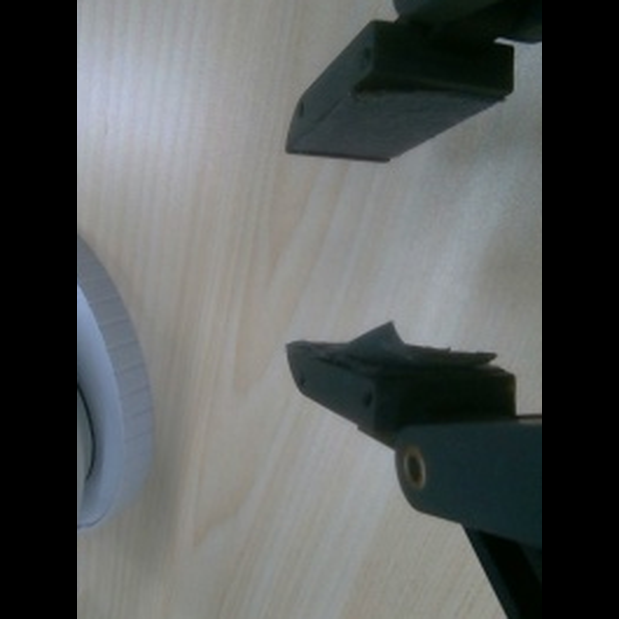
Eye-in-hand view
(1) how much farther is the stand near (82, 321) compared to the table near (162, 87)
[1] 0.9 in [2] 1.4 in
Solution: 2
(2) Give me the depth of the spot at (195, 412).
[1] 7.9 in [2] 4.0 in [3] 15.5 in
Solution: 1
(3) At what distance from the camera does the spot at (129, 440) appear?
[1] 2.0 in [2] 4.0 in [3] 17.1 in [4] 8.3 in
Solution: 4
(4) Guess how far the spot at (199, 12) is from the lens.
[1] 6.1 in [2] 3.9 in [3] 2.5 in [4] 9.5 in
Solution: 1
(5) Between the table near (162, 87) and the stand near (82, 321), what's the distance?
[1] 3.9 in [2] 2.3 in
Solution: 1
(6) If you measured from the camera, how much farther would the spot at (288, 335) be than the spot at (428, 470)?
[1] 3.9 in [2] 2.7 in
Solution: 1
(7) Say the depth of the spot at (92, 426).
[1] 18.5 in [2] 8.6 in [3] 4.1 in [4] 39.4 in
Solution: 2
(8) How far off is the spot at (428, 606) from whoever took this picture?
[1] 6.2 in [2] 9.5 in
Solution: 1
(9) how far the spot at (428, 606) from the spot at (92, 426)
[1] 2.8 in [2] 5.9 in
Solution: 2
